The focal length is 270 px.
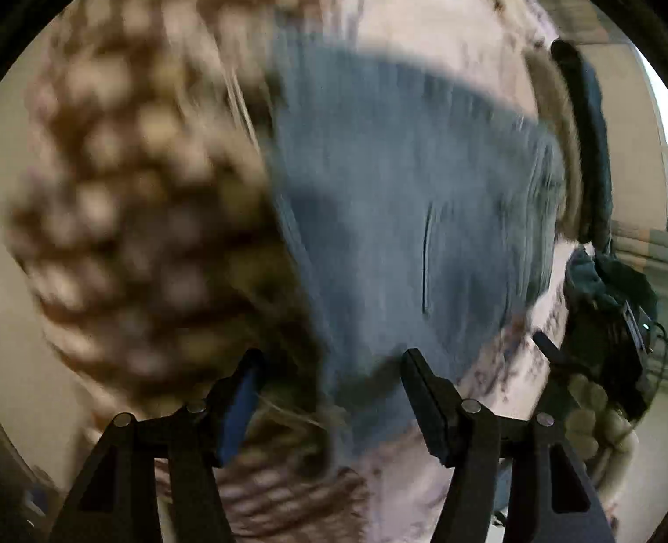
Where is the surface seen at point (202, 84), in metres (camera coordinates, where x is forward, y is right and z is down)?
(0.077, -0.051, -0.074)

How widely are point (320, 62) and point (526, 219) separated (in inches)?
9.33

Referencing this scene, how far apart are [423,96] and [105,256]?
179mm

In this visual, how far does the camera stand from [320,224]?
11.6 cm

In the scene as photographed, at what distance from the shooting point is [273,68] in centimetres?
8.8

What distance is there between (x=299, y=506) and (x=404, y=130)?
0.913 feet

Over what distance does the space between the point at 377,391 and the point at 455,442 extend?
8.9cm

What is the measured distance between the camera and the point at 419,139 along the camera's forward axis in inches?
5.25

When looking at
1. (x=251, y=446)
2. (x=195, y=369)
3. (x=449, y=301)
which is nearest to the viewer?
(x=195, y=369)

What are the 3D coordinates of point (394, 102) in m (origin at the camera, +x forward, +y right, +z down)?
(0.120, 0.032, -0.090)

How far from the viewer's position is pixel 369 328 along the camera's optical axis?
5.40 inches

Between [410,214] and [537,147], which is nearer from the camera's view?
[410,214]

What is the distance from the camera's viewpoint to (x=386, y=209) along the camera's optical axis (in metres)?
0.131

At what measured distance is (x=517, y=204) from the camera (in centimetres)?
20.5

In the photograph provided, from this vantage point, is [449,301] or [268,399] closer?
[268,399]

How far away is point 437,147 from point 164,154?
143 mm

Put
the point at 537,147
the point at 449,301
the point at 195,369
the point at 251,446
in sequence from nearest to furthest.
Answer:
the point at 195,369 → the point at 251,446 → the point at 449,301 → the point at 537,147

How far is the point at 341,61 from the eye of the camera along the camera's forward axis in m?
0.100

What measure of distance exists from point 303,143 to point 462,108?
12.7 centimetres

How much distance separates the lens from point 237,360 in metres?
0.109

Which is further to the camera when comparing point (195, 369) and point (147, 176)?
point (195, 369)

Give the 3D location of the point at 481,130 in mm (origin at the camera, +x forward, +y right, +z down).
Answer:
(162, 112, -108)

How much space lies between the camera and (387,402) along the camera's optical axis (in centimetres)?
15.8
